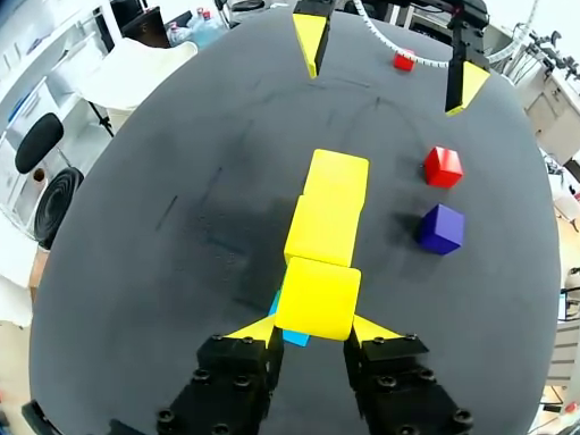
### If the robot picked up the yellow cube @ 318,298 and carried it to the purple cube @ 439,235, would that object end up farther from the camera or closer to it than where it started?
Farther.

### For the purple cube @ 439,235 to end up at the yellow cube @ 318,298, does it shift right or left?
Left.

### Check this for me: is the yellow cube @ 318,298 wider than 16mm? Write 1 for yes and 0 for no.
1

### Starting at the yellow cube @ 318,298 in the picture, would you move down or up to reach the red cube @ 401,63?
Up.

